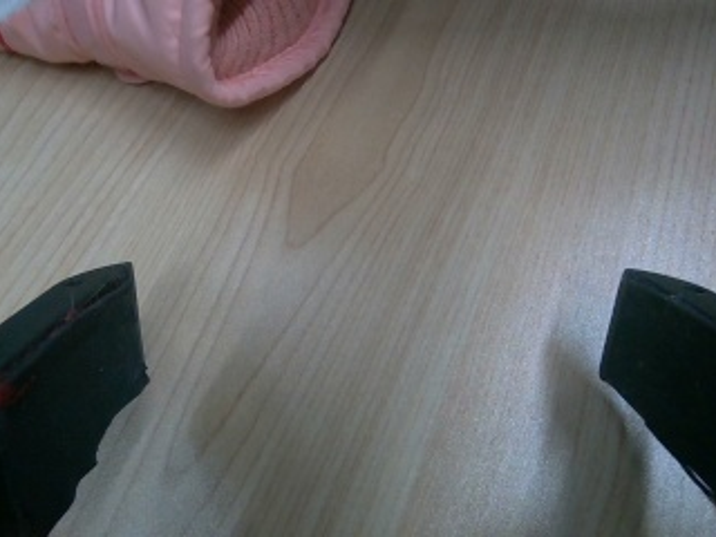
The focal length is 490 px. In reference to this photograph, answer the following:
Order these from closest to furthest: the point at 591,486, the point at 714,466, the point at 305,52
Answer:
1. the point at 714,466
2. the point at 591,486
3. the point at 305,52

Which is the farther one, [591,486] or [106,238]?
[106,238]

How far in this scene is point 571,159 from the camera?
128 mm

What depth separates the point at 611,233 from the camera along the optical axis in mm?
117

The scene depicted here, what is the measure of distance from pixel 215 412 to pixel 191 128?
0.087 meters

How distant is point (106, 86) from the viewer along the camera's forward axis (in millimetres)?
158

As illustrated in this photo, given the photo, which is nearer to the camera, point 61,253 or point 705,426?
point 705,426

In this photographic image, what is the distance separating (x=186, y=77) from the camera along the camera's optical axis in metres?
0.126

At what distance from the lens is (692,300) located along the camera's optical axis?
73 millimetres

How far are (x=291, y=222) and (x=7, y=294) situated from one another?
0.080 m

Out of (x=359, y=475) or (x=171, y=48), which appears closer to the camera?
(x=359, y=475)

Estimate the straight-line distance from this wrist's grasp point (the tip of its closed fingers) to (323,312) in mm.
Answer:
11

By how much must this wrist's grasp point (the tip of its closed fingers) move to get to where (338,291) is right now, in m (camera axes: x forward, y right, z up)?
(0.003, -0.007, 0.002)

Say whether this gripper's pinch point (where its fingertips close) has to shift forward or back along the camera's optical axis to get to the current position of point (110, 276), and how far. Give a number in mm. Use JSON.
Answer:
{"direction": "back", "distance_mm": 33}

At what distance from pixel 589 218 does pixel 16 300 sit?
14.8 cm

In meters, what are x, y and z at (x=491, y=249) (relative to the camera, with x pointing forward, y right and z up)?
(0.118, 0.031, 0.005)

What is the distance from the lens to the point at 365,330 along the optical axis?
0.112 metres

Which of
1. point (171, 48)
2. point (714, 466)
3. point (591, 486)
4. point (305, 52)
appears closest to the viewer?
point (714, 466)

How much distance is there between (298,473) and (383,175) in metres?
0.076

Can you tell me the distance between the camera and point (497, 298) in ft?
0.369

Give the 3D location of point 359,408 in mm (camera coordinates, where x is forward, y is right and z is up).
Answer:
(104, 0, -30)

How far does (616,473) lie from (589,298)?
0.036 m

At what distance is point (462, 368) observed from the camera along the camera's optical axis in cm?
10.6

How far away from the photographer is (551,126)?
0.133 m

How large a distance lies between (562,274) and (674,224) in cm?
2.9

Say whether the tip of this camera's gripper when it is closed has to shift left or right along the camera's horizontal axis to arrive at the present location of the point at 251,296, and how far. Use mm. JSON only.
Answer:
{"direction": "left", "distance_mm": 28}

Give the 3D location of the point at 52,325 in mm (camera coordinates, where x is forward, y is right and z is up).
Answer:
(65, -43, -8)
